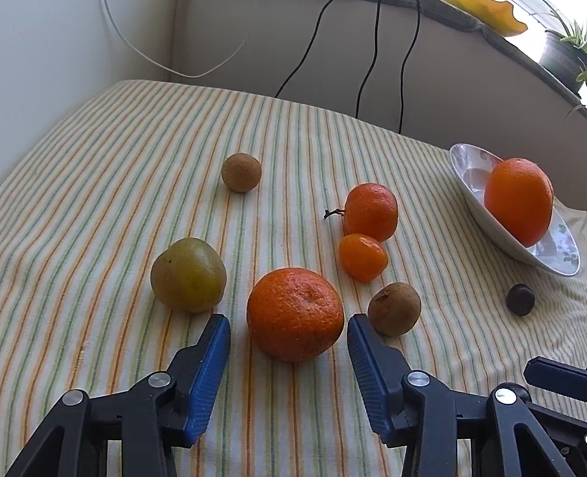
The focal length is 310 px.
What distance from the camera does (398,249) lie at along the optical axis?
0.615 ft

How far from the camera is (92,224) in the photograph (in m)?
0.143

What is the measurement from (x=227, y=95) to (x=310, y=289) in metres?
0.246

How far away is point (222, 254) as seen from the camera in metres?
0.152

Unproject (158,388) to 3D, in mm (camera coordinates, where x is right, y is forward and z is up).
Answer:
(-37, 70, -41)

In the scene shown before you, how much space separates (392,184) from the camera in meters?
0.238

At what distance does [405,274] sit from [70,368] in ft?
0.596

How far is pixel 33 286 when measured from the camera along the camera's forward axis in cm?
10.7

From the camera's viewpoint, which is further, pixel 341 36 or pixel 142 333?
pixel 341 36

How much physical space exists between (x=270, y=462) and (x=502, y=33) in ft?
2.077

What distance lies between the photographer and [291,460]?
0.298ft

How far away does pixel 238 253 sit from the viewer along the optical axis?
0.155 metres

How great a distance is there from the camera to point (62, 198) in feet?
0.487

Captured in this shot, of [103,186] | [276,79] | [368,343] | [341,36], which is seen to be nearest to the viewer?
[368,343]

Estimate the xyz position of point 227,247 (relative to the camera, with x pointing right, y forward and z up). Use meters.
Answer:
(-0.034, 0.156, -0.005)

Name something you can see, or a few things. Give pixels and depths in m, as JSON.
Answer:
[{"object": "green fruit", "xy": [189, 274], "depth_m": 0.111}, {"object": "large mandarin", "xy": [295, 313], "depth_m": 0.105}]

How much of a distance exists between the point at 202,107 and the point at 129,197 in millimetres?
133

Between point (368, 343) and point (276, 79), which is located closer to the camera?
point (368, 343)
